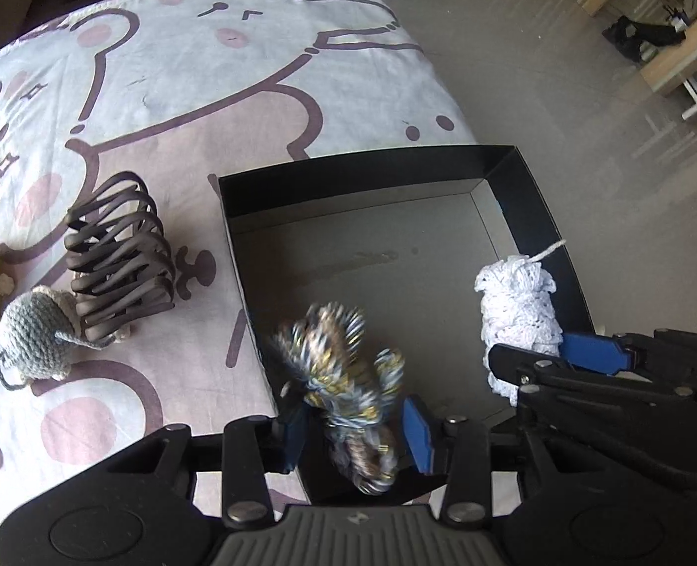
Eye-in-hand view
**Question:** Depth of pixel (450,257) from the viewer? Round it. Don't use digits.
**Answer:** eleven inches

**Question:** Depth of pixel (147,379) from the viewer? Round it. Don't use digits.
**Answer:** eight inches

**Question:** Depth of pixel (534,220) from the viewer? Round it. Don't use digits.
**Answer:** nine inches

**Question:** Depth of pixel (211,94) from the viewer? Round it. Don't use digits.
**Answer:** eleven inches

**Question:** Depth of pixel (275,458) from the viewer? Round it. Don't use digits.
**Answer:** four inches

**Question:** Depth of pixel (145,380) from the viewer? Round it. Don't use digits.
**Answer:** eight inches

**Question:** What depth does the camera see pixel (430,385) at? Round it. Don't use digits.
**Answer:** nine inches

